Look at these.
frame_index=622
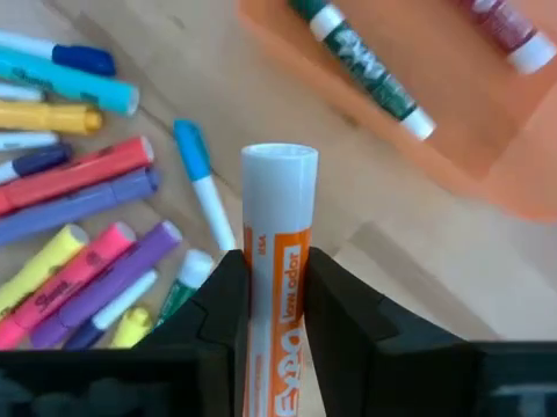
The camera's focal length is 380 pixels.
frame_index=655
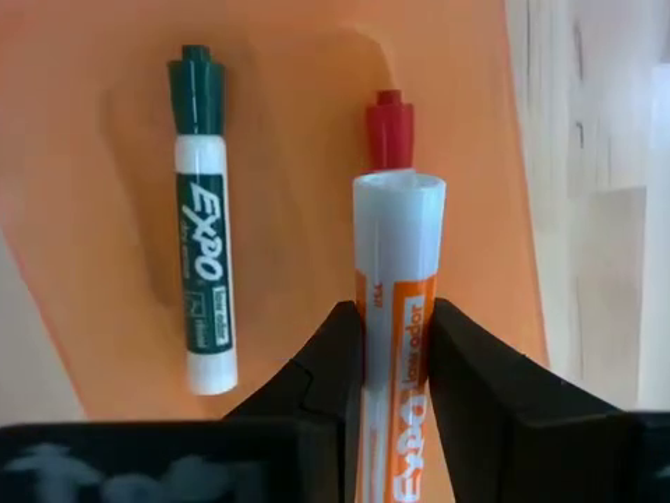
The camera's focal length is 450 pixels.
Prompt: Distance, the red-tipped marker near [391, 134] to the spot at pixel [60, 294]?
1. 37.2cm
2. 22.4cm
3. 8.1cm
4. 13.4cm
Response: 4. 13.4cm

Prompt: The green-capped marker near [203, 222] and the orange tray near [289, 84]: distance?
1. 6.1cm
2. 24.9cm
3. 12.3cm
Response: 1. 6.1cm

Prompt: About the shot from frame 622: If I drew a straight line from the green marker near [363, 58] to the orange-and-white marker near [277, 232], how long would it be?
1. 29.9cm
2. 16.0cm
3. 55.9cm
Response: 2. 16.0cm

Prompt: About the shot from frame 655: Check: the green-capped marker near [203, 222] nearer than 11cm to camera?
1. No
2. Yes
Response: 1. No

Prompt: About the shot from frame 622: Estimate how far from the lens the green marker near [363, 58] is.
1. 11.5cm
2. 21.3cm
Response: 2. 21.3cm

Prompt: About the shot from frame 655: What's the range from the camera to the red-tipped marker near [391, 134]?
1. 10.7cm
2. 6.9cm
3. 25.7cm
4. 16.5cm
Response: 4. 16.5cm

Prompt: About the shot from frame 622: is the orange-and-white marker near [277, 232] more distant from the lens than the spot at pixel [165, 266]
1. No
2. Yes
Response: 1. No

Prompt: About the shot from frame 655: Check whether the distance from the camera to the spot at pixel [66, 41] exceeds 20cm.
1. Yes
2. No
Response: 2. No

